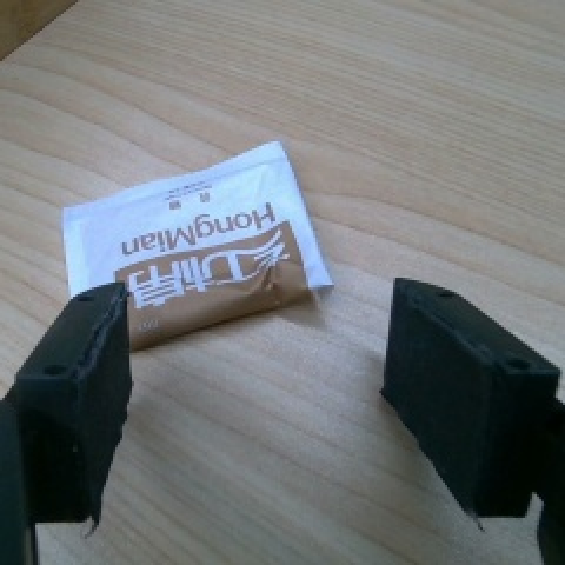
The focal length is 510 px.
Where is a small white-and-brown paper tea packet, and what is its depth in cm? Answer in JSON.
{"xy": [196, 243], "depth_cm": 12.4}
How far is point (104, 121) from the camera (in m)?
0.160
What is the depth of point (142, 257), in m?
0.123
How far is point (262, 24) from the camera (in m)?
0.180
